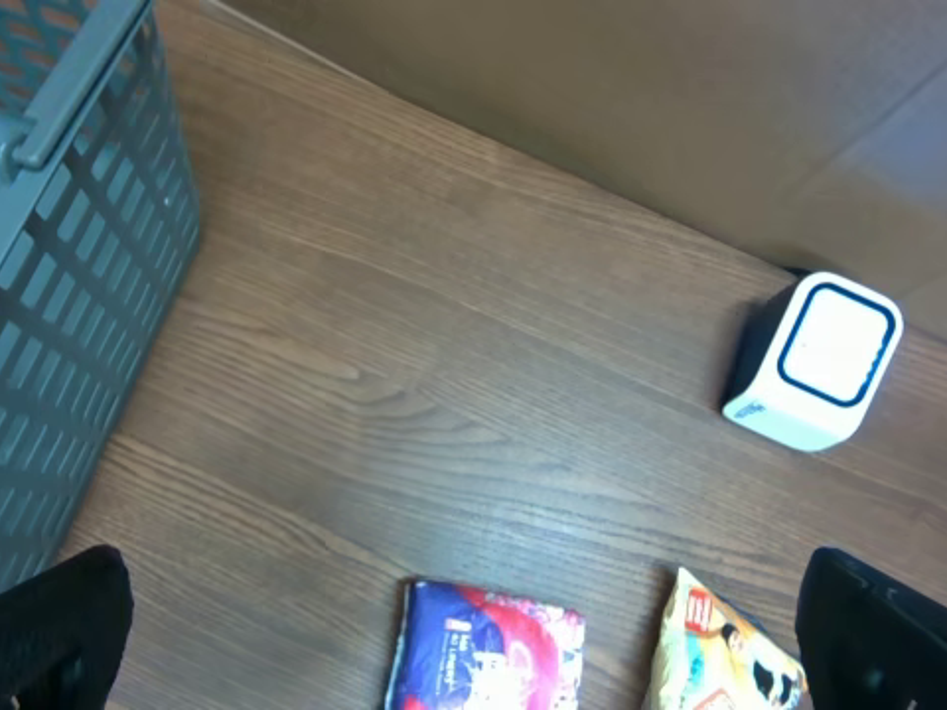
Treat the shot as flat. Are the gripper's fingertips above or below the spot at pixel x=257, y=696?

above

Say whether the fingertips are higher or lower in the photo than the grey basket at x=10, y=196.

lower

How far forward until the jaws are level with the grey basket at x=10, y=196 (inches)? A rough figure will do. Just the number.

7

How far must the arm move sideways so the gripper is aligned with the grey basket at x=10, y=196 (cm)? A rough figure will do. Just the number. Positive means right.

-18

